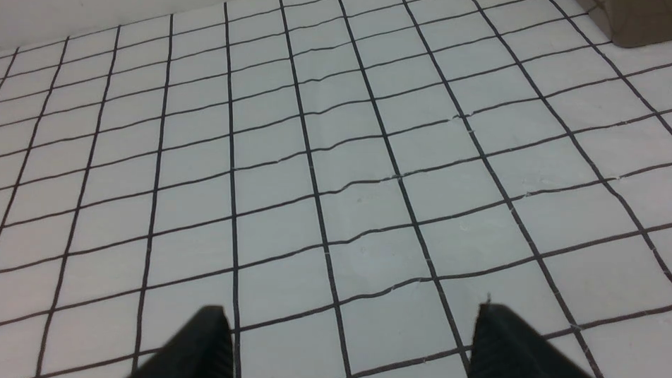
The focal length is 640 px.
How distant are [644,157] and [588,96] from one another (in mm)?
59

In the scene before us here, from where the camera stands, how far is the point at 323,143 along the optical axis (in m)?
0.385

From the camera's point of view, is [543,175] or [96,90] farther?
[96,90]

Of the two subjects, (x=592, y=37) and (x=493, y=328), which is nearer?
(x=493, y=328)

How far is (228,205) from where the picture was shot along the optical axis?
1.179ft

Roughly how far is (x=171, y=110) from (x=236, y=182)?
104 millimetres

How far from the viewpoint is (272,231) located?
338mm

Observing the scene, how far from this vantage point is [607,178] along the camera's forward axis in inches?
12.61

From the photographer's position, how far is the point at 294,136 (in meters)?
0.395

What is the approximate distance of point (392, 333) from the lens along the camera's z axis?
0.909 ft

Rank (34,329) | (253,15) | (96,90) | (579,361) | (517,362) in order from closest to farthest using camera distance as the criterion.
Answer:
1. (517,362)
2. (579,361)
3. (34,329)
4. (96,90)
5. (253,15)

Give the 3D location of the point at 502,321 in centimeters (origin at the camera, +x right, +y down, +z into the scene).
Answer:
(2.8, 2.2, 10.6)

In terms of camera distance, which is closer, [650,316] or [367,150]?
[650,316]

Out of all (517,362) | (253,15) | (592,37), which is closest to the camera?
(517,362)

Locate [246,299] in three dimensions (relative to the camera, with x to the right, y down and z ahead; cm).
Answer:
(-4.3, 5.3, 30.6)

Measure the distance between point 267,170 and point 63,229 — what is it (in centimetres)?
12.2

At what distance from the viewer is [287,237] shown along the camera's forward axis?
1.089 ft

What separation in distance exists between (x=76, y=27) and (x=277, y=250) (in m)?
0.357

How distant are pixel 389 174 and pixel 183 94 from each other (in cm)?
18.3

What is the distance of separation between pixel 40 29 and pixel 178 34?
135mm

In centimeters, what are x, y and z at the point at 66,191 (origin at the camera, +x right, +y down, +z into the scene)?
(-16.6, 0.2, 39.6)

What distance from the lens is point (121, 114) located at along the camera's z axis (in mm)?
453

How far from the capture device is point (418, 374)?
260 mm
